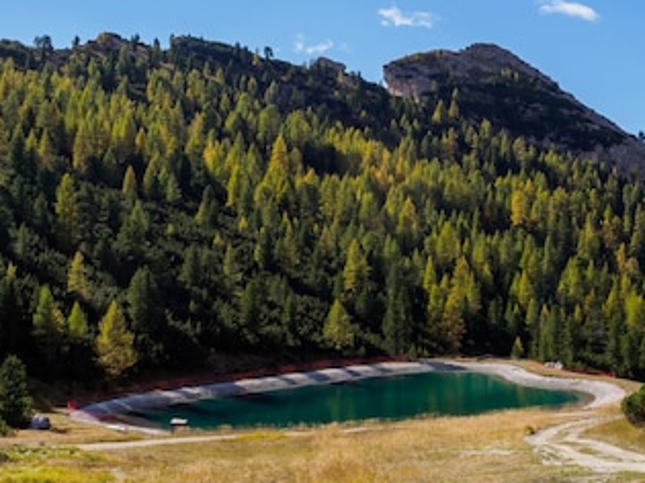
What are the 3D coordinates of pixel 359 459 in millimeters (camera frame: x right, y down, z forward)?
(2249, 12593, 49946)

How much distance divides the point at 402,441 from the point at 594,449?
15.8 meters

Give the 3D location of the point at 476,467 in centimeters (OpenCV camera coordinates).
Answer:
(797, 1163, 4377)

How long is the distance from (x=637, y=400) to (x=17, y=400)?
52999 millimetres

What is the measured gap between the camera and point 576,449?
5087 cm

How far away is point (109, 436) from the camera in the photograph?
75477 millimetres

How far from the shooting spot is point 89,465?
5218 centimetres

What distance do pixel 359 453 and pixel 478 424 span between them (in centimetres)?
2511

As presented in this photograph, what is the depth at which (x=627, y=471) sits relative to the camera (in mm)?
35918

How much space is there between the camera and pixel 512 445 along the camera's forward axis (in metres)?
55.9

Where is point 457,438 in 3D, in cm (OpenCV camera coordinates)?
(1024, 1480, 6384)

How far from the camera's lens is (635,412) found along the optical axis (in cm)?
6188

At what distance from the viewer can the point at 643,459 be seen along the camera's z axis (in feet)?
140

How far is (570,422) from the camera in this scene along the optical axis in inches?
2880

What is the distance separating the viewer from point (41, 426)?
77570 mm
